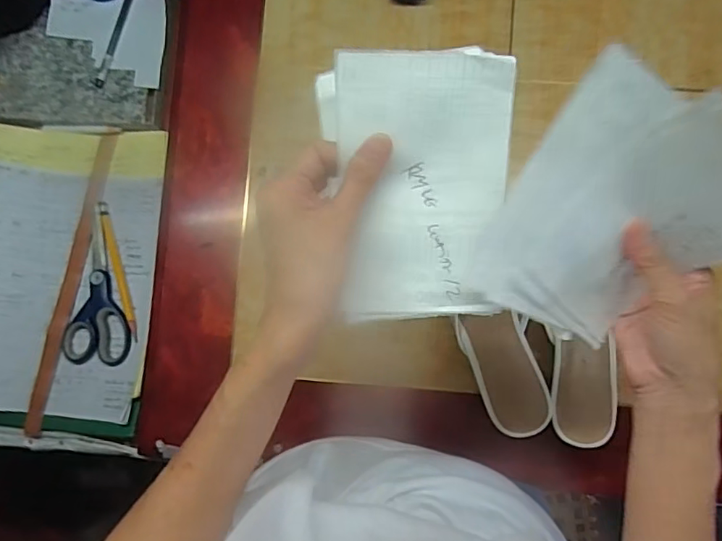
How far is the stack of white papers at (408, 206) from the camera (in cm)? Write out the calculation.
Edge pixels: (415, 50), (415, 319)
True span ≈ 15.9 cm
Span in the image = 319 - 50 = 269 px
Focal length ≈ 520 px
Depth = focal length × true span / span in the image = 520 × 15.9 / 269 = 30.7 cm
